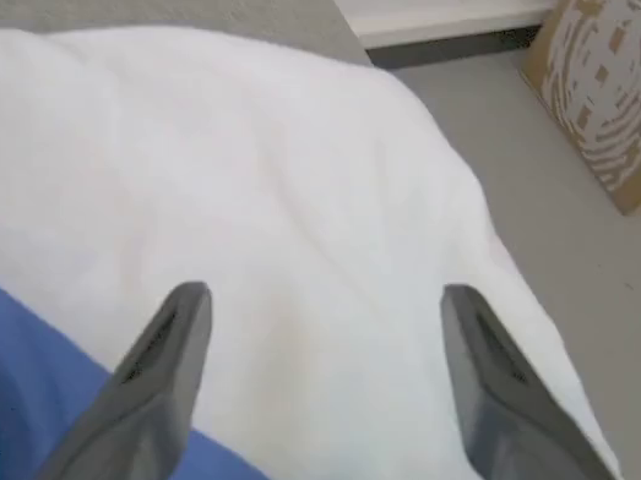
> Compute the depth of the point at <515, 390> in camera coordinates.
The range from the camera to the point at <515, 390> is 8.3 cm.
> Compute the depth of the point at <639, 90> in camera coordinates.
Relative to the camera, the point at <639, 90> sits at a depth of 60.2 cm.
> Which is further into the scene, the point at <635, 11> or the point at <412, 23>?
Ranking the point at <635, 11> and the point at <412, 23> by depth, the farther comes out as the point at <412, 23>.
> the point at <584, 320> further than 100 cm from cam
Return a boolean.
false
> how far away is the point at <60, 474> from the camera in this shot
Seen from the camera, the point at <60, 474> lies at a depth of 7.0 cm.
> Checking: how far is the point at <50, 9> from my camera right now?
From where the picture was taken, the point at <50, 9> is about 21.6 cm away.
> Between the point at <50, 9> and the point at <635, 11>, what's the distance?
Between the point at <50, 9> and the point at <635, 11>, the distance is 56.8 cm.
